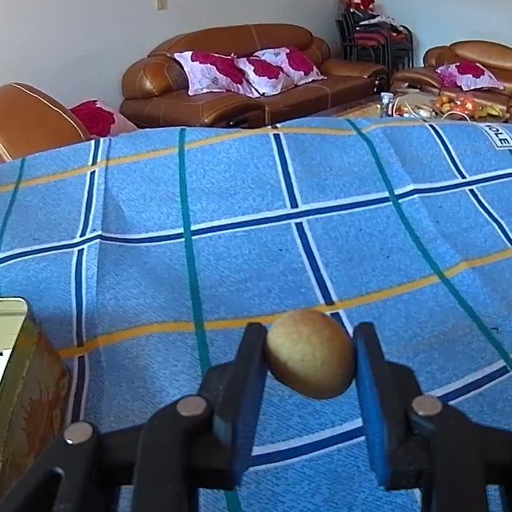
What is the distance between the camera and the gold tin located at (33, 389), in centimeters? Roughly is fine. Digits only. 13
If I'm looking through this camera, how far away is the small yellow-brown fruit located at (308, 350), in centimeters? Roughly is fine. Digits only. 10
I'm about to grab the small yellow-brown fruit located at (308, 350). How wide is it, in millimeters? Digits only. 25
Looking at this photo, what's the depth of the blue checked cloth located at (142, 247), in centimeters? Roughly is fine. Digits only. 25
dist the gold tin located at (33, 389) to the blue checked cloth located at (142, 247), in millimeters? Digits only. 134
